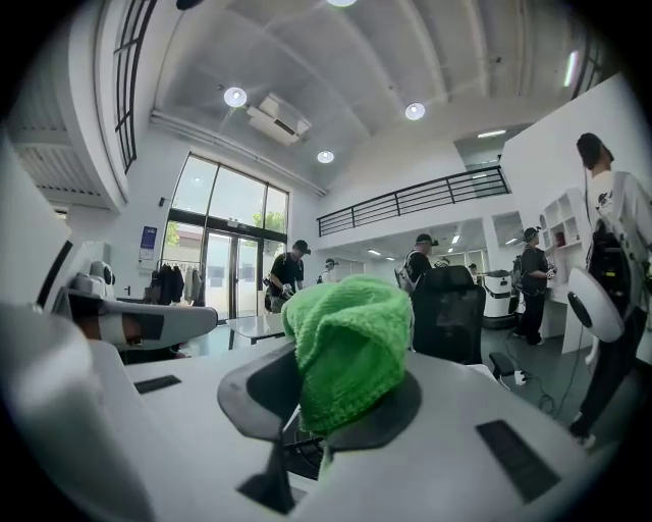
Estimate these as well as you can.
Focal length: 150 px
Question: So how far away from us is the spot at pixel (224, 174) in this picture? Give it in feet.
Answer: About 12.2 feet.

Question: Is the spot at pixel (368, 185) at less than 30 feet from the camera? Yes or no?
Answer: Yes

Question: How much distance separates the camera from the spot at pixel (185, 293)? Give it in feet.
Answer: Estimated at 8.3 feet.

Question: How much distance separates the camera from the spot at pixel (400, 213)? Give it in feet.
Answer: The spot at pixel (400, 213) sits about 13.0 feet away.

Question: If you measured from the camera, would the spot at pixel (221, 191) or the spot at pixel (265, 207) be closer?
Answer: The spot at pixel (221, 191) is nearer.

Question: depth from camera for the spot at pixel (448, 283)
Give it in feet.
Answer: 2.9 feet.

